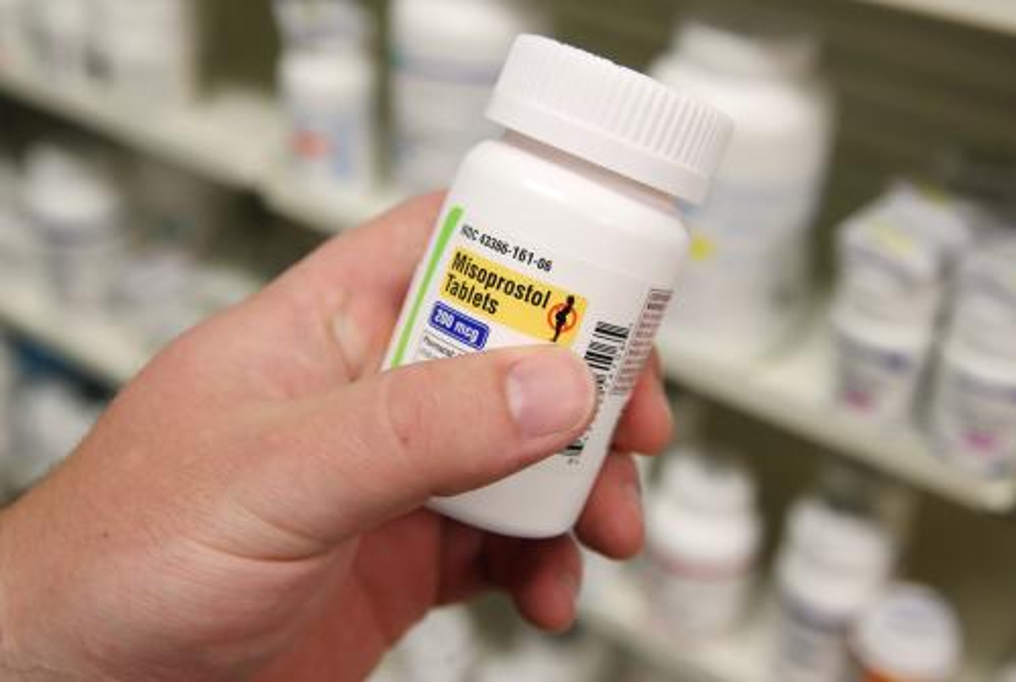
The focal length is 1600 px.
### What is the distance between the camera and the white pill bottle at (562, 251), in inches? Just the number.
11.1

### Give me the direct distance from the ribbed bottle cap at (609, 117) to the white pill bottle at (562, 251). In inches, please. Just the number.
1.0

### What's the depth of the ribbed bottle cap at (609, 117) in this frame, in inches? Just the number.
11.2

